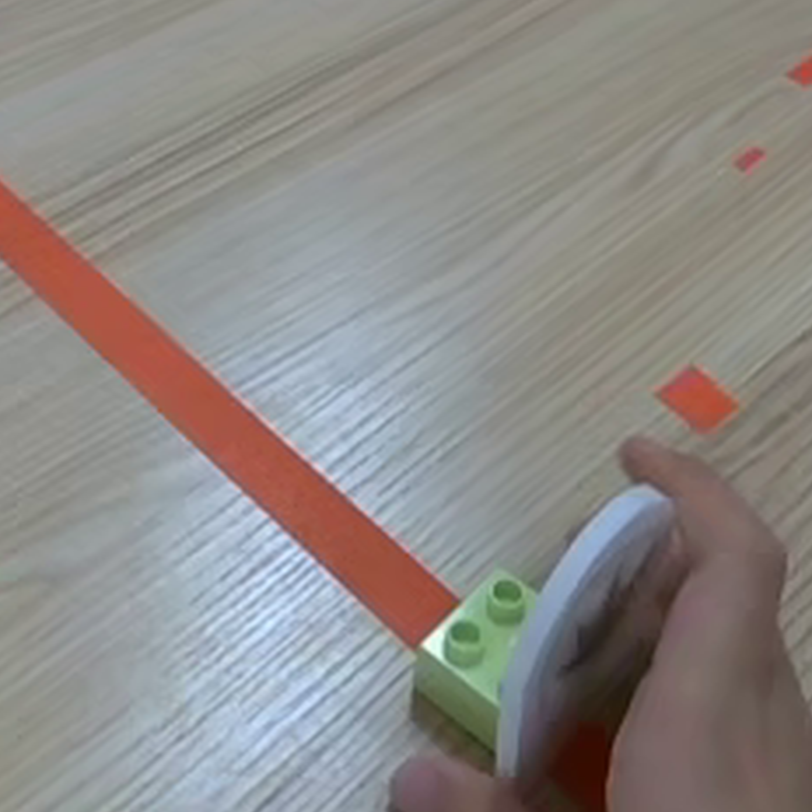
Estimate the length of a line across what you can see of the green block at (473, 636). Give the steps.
Physical span ≈ 3.4 cm
Edges: (452, 715), (490, 577)
Apparent span = √((490 - 452)² + (715 - 577)²) = 143 px
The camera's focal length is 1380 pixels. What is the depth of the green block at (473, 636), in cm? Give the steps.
Distance from the camera = focal length × physical span / apparent span = 1380 × 3.4 / 143 = 32.8 cm
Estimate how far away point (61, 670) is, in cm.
33.6
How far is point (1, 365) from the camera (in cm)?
39.8
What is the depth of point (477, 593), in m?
0.340
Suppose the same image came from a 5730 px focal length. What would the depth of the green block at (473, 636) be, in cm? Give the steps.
Distance from the camera = focal length × physical span / apparent span = 5730 × 3.4 / 143 = 136.2 cm
